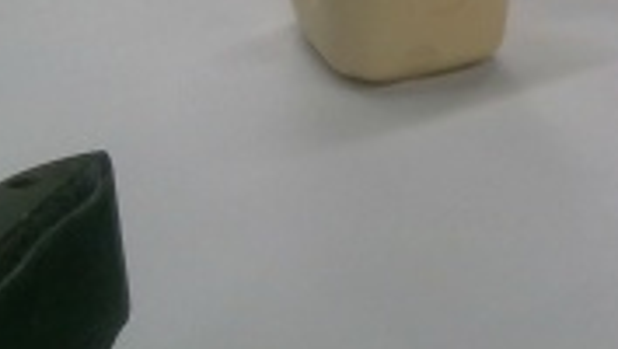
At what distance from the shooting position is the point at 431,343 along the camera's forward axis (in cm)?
20.9

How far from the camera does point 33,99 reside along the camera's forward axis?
0.314 metres

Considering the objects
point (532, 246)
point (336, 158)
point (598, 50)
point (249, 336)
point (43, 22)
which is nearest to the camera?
point (249, 336)

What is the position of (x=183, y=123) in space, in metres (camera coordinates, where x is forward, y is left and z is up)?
(0.297, 0.047, 0.020)

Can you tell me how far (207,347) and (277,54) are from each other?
161 millimetres

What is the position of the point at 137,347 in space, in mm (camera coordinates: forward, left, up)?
(213, 45, -46)

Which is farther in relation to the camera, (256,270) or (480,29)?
(480,29)

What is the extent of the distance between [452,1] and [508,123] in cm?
5.3

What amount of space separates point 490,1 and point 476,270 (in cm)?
12.3

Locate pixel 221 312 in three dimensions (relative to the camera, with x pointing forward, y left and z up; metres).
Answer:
(0.222, 0.024, -0.039)

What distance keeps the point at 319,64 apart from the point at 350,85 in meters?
0.022

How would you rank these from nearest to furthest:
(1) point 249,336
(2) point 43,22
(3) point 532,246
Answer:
1. (1) point 249,336
2. (3) point 532,246
3. (2) point 43,22

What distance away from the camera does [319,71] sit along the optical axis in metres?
0.324

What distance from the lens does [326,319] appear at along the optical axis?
21.8 centimetres

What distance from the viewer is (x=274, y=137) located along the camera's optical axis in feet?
0.942

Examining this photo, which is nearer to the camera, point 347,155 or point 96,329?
point 96,329

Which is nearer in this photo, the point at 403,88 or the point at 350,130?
the point at 350,130

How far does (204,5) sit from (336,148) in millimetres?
135

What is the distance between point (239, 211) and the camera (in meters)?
0.256

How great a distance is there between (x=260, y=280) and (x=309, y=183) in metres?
0.048

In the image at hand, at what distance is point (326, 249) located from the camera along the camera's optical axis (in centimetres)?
23.9

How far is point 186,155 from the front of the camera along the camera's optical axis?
281 mm

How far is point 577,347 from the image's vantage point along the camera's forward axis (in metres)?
0.205
